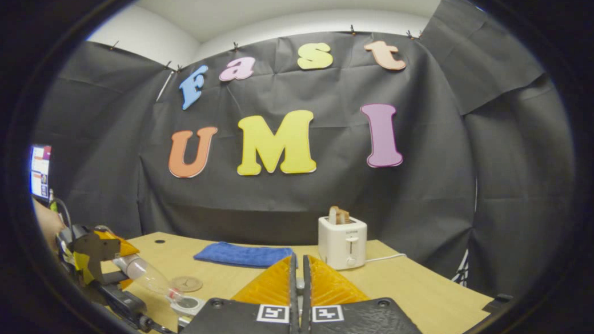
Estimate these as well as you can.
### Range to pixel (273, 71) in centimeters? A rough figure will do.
96

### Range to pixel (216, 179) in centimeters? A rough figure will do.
83

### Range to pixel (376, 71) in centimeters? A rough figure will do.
77

